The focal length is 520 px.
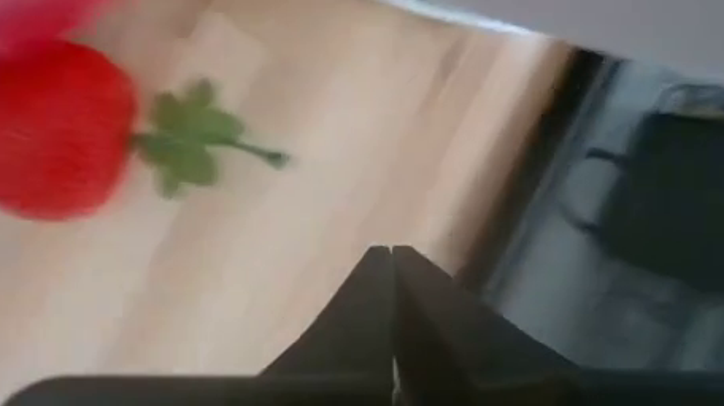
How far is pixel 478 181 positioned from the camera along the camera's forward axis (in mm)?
231

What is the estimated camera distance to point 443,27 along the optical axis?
191 mm

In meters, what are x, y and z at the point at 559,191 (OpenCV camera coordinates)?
(0.090, -0.006, 0.239)

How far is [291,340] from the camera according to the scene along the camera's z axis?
0.192m

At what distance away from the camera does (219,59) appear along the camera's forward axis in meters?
0.143

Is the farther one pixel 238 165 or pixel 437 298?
pixel 238 165

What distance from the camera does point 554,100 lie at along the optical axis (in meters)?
0.240

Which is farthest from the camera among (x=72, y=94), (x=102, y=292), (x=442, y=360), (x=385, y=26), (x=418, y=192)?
(x=418, y=192)

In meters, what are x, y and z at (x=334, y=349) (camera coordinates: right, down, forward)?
(-0.004, 0.018, 0.065)

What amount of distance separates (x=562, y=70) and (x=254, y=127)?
0.524 feet

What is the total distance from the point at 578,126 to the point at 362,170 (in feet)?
0.357

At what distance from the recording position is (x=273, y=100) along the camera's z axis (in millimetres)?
157

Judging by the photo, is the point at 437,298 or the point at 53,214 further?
the point at 53,214

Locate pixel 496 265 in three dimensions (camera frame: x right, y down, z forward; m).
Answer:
(0.059, 0.027, 0.232)

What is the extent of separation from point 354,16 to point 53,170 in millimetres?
104

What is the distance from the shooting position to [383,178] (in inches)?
7.69

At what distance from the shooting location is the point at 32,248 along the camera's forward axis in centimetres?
12.8

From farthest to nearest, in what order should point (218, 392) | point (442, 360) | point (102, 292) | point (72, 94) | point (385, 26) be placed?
point (385, 26), point (102, 292), point (72, 94), point (442, 360), point (218, 392)

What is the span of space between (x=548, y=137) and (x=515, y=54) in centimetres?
4.2

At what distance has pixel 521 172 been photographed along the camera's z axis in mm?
239

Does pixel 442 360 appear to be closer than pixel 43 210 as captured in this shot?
Yes

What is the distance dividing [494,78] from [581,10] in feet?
0.365
